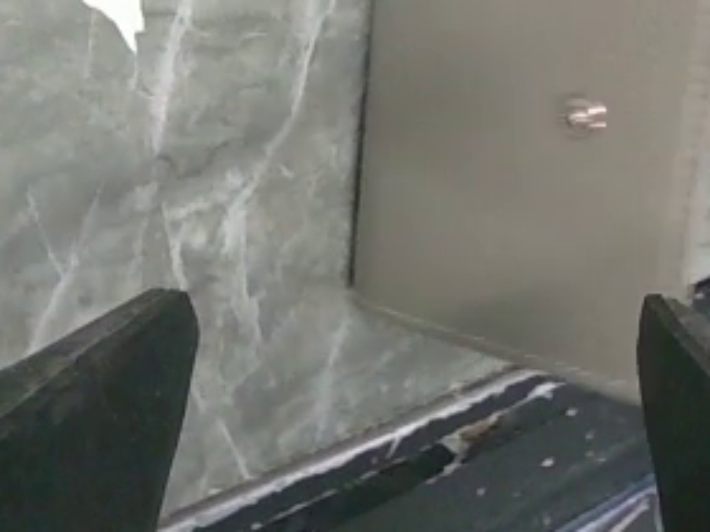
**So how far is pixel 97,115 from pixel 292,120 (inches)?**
1.6 in

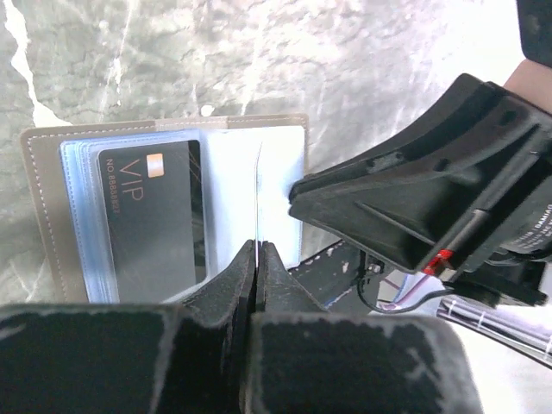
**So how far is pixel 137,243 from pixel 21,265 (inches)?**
1.9 in

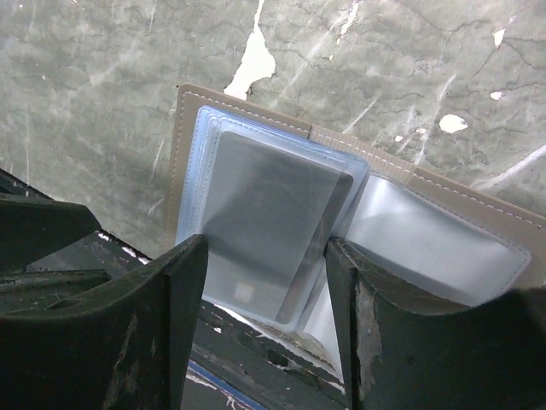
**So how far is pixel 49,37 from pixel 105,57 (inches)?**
1.6 in

